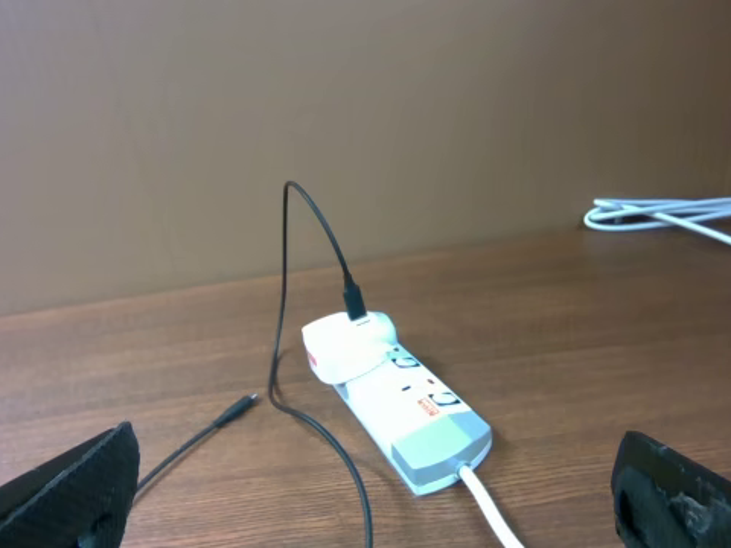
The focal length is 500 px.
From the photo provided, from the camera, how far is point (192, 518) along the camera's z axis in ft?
1.028

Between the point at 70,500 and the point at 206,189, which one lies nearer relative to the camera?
the point at 70,500

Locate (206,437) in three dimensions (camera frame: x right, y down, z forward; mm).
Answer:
(-122, 126, 381)

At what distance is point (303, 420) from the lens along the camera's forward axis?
1.250ft

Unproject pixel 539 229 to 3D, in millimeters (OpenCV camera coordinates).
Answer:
(230, -59, 643)

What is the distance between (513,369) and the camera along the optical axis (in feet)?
1.310

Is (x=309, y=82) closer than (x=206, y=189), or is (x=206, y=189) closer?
(x=309, y=82)

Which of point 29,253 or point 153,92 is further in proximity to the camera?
point 29,253

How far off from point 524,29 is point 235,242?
1.378ft

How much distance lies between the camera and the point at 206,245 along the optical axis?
2.050 ft

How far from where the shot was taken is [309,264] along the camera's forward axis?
0.645 metres

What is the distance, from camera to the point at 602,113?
0.582 meters

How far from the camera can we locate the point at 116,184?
1.919 feet

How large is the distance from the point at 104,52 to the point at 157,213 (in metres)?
0.182

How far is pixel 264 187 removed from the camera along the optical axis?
23.55 inches

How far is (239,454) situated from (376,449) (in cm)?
10.0

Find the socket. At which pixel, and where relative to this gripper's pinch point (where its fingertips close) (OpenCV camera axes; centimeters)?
[404,404], offset (2.5, 5.6, 24.8)

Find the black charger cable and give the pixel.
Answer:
[355,300]

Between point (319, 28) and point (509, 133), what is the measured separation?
248mm
